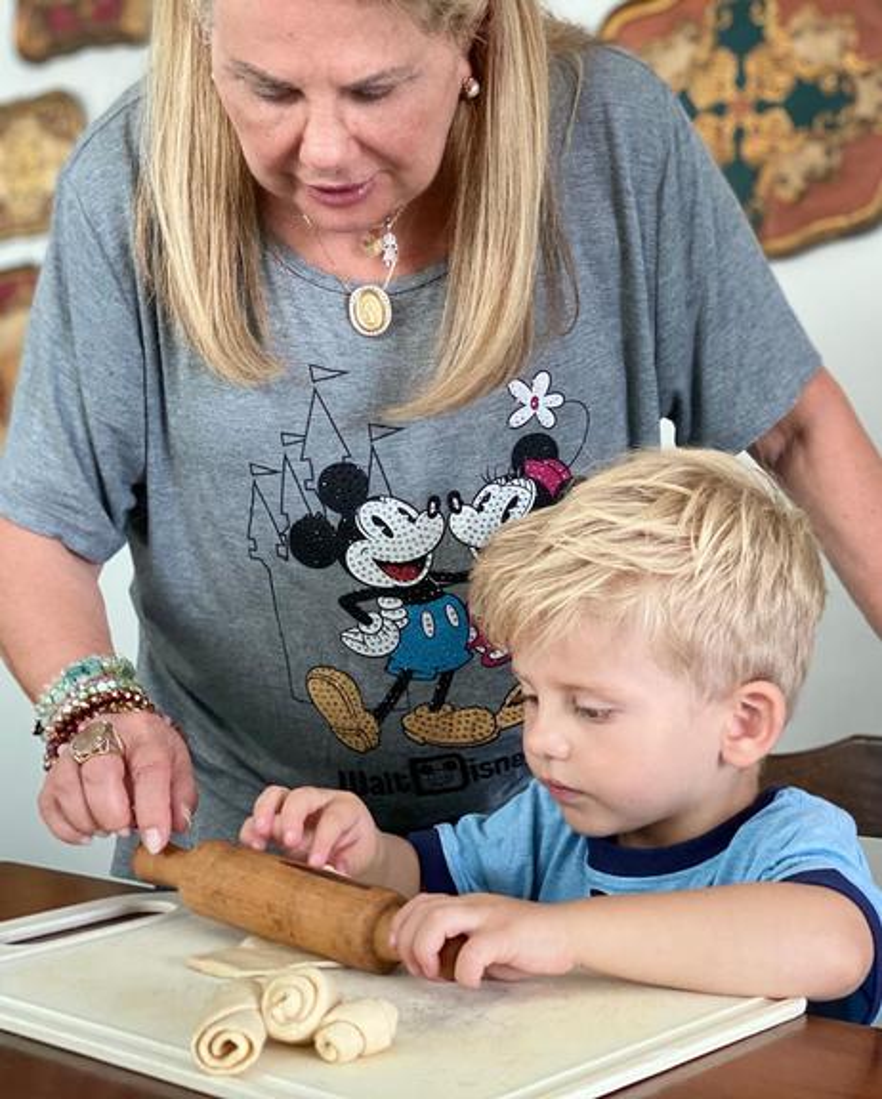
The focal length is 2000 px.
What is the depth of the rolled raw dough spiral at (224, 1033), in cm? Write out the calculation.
Edge pixels: (235, 980), (235, 1075)
True span ≈ 5.0 cm
Apparent span = 1075 − 980 = 95 px
Depth = focal length × true span ÷ apparent span = 2000 × 5.0 ÷ 95 = 105.3 cm
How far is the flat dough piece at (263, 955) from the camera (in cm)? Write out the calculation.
Edge pixels: (201, 973), (331, 960)
True span ≈ 8.2 cm
Apparent span = √((331 − 201)² + (973 − 960)²) = 131 px
Depth = focal length × true span ÷ apparent span = 2000 × 8.2 ÷ 131 = 125.2 cm
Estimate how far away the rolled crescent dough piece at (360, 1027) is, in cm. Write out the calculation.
Edge pixels: (312, 1042), (398, 1017)
True span ≈ 4.7 cm
Apparent span = √((398 − 312)² + (1042 − 1017)²) = 90 px
Depth = focal length × true span ÷ apparent span = 2000 × 4.7 ÷ 90 = 104.4 cm
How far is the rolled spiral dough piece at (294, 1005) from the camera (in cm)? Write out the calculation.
Edge pixels: (298, 967), (298, 1045)
True span ≈ 4.2 cm
Apparent span = 1045 − 967 = 78 px
Depth = focal length × true span ÷ apparent span = 2000 × 4.2 ÷ 78 = 107.7 cm
